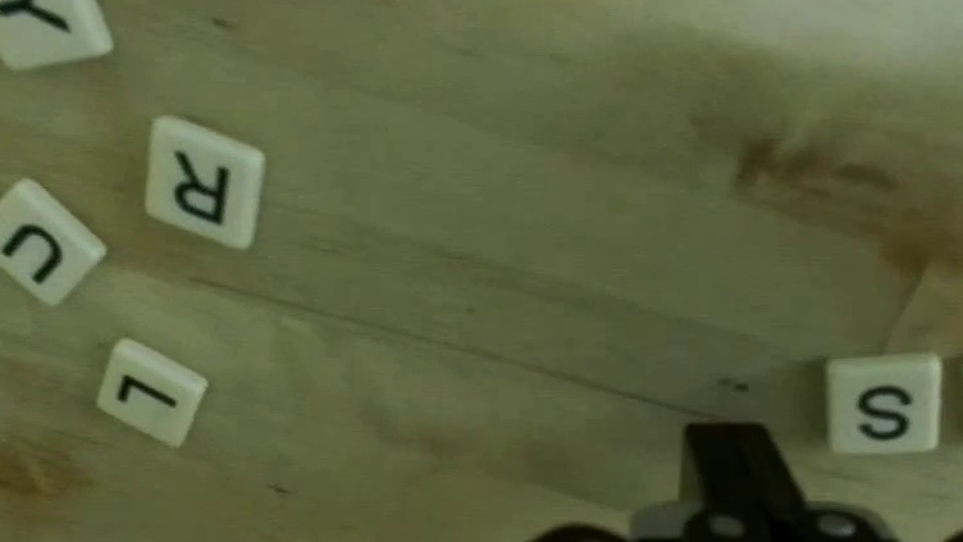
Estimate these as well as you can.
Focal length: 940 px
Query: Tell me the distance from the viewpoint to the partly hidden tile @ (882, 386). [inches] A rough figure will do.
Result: 7 inches
